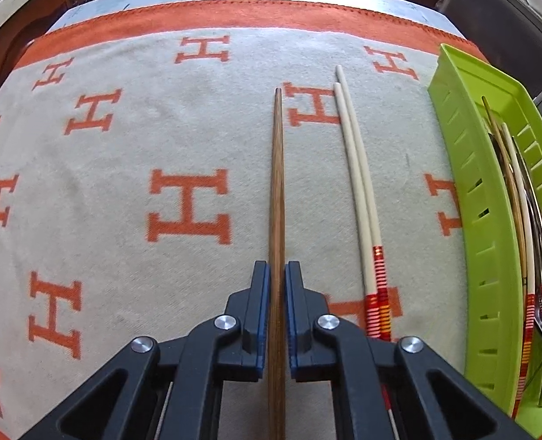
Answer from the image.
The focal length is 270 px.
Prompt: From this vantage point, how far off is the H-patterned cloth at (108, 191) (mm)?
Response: 144 mm

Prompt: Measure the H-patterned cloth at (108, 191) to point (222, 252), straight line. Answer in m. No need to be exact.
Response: 0.08 m

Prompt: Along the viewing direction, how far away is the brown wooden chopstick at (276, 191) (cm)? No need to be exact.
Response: 15 cm

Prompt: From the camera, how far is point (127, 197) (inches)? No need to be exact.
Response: 6 in

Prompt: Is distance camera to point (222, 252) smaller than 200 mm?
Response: yes

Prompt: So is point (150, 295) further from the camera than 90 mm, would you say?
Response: yes

